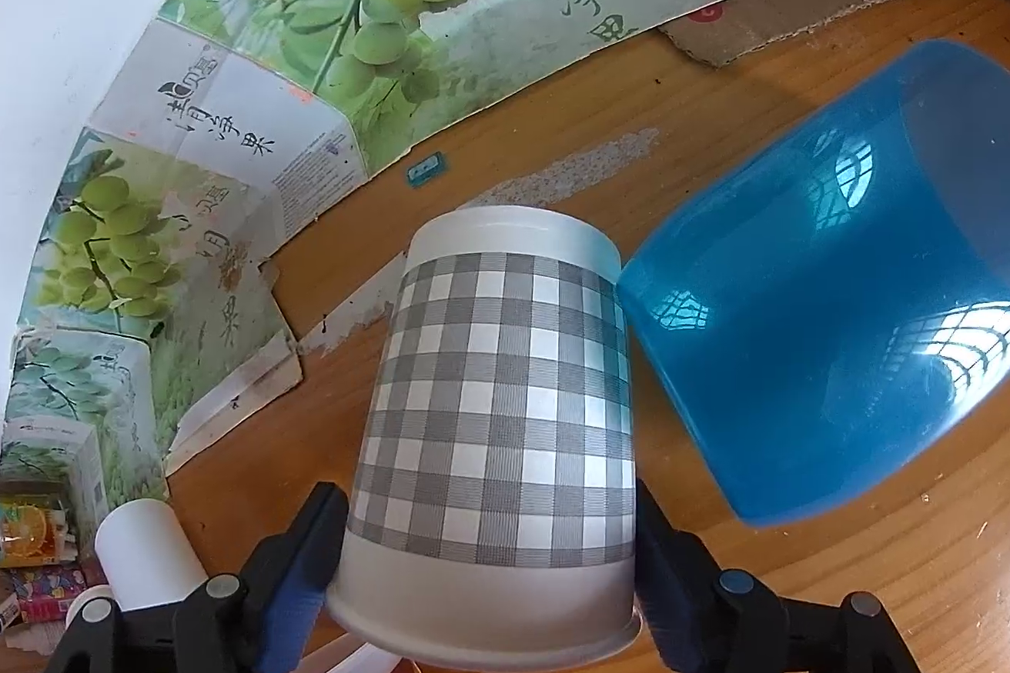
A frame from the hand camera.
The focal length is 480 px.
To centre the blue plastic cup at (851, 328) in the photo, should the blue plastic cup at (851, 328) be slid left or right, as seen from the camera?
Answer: left
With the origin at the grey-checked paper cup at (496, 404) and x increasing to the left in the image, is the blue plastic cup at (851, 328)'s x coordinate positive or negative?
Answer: negative
